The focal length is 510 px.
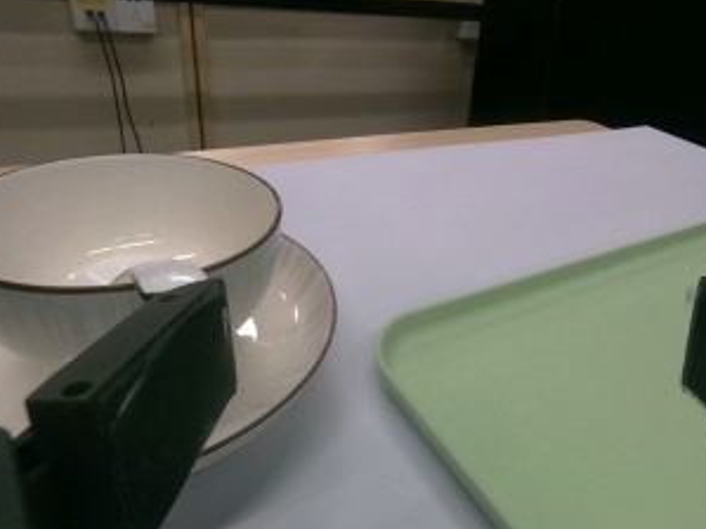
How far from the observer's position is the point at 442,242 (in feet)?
1.155

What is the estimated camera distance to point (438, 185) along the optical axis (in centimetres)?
43.3

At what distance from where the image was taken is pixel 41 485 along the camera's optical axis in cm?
6.1

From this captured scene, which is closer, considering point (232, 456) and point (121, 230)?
point (232, 456)

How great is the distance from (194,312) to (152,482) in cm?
2.5

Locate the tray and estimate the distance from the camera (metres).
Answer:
(570, 386), 0.235 metres

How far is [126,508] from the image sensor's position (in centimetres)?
6.5

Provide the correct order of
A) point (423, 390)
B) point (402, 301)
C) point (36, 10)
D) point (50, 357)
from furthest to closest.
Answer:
point (36, 10) > point (402, 301) > point (423, 390) > point (50, 357)

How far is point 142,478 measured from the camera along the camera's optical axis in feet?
0.224

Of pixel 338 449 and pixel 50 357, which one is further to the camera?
pixel 338 449

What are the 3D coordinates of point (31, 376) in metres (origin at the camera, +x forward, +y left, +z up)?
(0.221, 0.129, -0.045)

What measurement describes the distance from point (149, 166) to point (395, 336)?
142 mm

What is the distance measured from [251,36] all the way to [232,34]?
5.0 centimetres

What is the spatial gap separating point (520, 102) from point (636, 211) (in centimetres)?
122.1

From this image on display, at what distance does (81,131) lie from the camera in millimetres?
1320

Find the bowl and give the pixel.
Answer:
[102,237]

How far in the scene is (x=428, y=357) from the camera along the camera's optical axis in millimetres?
247

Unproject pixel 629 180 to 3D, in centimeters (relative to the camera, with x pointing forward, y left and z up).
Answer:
(48.1, -27.4, 8.3)

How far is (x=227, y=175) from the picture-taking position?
24.9cm
